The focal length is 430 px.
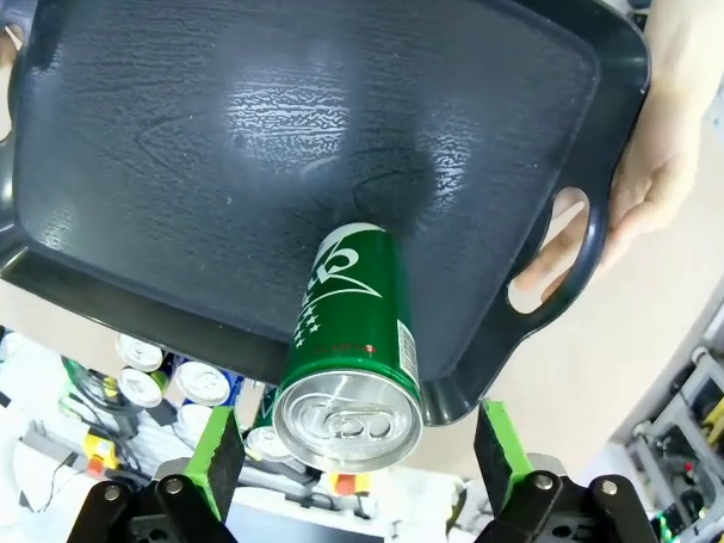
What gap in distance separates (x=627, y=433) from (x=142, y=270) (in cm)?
229.0

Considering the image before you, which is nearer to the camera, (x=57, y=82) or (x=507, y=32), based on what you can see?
(x=507, y=32)

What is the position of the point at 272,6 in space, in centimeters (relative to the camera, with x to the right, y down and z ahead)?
(-5.3, -15.7, 22.1)

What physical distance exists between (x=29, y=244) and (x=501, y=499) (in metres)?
0.40

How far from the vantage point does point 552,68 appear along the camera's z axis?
0.23 m

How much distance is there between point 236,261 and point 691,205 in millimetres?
501

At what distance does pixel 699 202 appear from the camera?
1.340 ft

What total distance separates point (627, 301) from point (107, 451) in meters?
1.01

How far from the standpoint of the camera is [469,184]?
26.7 centimetres

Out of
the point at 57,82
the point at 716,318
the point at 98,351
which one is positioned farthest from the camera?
the point at 716,318

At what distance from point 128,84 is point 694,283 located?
2.137 feet

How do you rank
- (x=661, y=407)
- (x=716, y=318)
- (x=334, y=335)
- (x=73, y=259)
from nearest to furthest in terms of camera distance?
(x=334, y=335)
(x=73, y=259)
(x=716, y=318)
(x=661, y=407)

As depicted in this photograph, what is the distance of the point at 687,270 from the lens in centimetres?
45.0

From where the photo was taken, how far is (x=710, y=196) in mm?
403

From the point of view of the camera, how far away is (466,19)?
0.22m

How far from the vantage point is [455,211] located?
277 millimetres

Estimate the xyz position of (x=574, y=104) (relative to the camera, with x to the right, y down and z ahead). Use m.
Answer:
(0.132, -0.105, 0.235)

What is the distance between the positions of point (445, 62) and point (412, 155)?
0.06 m

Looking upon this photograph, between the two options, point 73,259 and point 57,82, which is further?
point 73,259

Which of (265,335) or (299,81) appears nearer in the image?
(299,81)

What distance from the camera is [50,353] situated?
2.312 ft

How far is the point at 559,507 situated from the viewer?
80mm

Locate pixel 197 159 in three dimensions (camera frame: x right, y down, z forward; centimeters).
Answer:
(-10.9, -7.5, 26.8)
